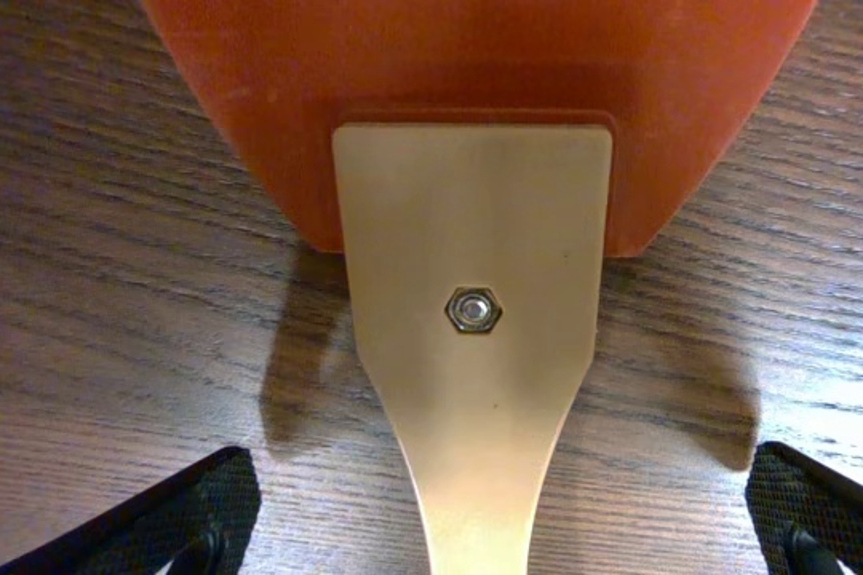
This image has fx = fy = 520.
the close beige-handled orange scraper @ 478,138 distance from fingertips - 61 mm
